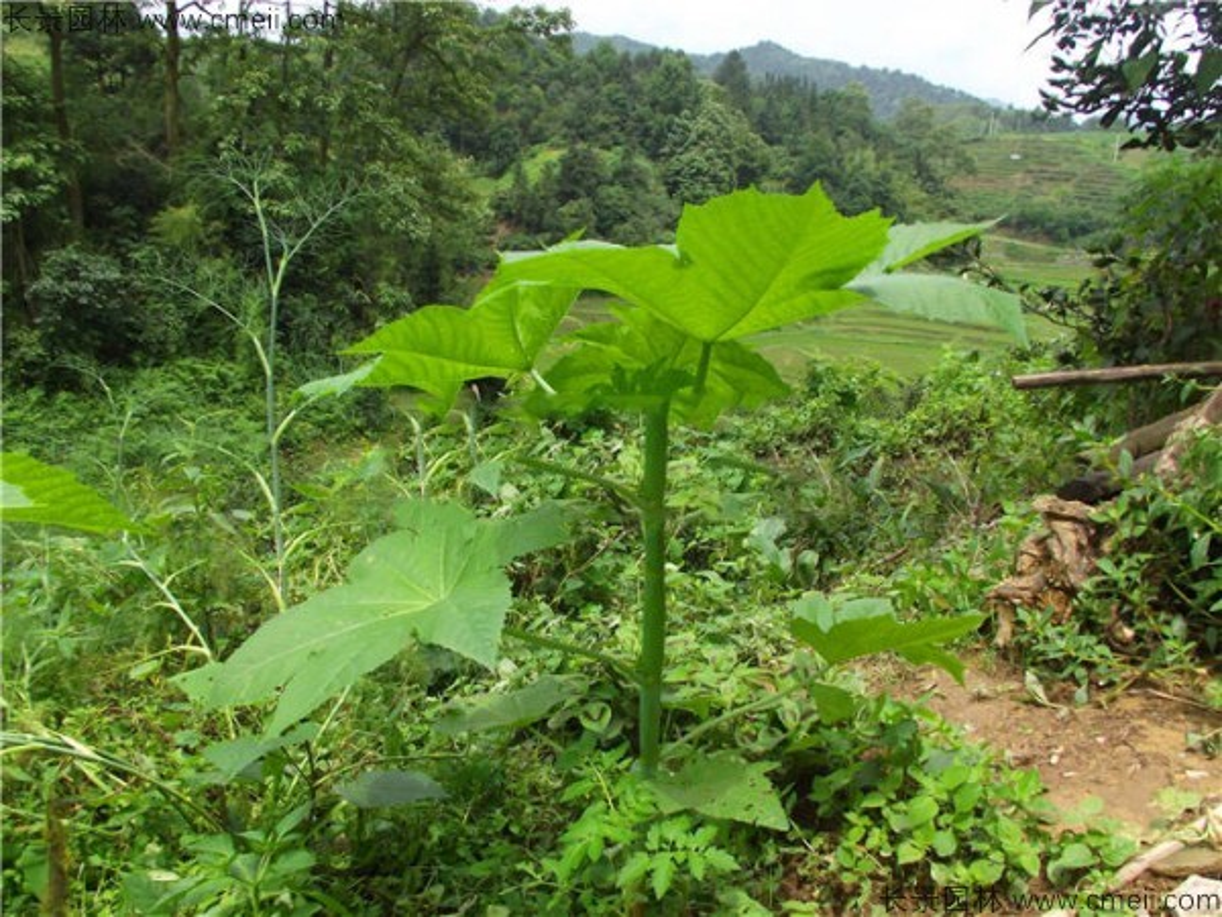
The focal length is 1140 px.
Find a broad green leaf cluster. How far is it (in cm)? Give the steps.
Position in the image: (383, 612)
Opposite edges: (208, 706), (554, 518)
Apparent size = √((554 − 208)² + (706 − 518)²) = 394 px
Actual size ≈ 42.4 cm
Distance from the camera = focal length × actual size / apparent size = 1140 × 42.4 / 394 = 122.7 cm
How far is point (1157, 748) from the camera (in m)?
1.785
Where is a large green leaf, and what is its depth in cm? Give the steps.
Position in the image: (726, 263)
Opposite edges: (497, 280), (880, 251)
Apparent size = √((880 − 497)² + (280 − 251)²) = 384 px
Actual size ≈ 38.0 cm
Distance from the camera = focal length × actual size / apparent size = 1140 × 38.0 / 384 = 112.8 cm
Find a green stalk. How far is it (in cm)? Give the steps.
Position in the image: (654, 585)
Opposite edges: (650, 773), (662, 402)
Apparent size = √((662 − 650)² + (773 − 402)²) = 371 px
Actual size ≈ 45.3 cm
Distance from the camera = focal length × actual size / apparent size = 1140 × 45.3 / 371 = 139.2 cm
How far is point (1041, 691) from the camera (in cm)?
195.5
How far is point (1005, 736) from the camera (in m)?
1.863
